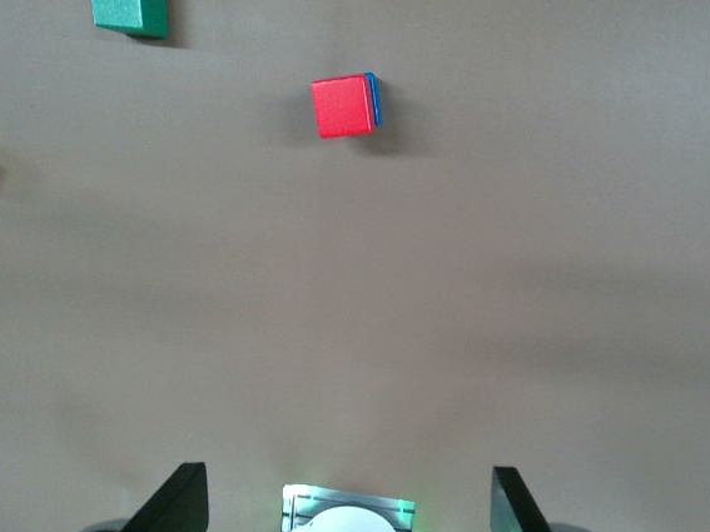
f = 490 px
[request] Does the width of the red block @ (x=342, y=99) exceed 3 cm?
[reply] yes
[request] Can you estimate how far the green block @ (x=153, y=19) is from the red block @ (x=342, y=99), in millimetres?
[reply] 212 mm
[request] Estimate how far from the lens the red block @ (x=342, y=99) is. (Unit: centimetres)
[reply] Somewhere near 44.2 cm.
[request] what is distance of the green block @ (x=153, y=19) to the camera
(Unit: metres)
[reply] The depth is 0.472 m.
